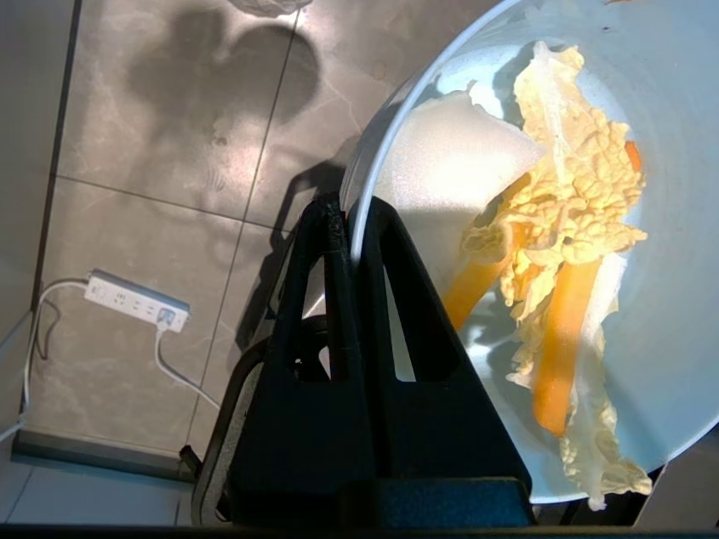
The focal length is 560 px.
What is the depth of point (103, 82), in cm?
103.0
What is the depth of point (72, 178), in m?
1.089
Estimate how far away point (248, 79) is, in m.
1.048
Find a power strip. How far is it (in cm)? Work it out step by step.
Pixel: (113, 293)
Edges: (88, 283), (187, 320)
Apparent size = sqrt((187 - 88)^2 + (320 - 283)^2) = 106 px
Real size: about 21.6 cm
Distance = focal length * real size / apparent size = 560 * 21.6 / 106 = 114.1 cm
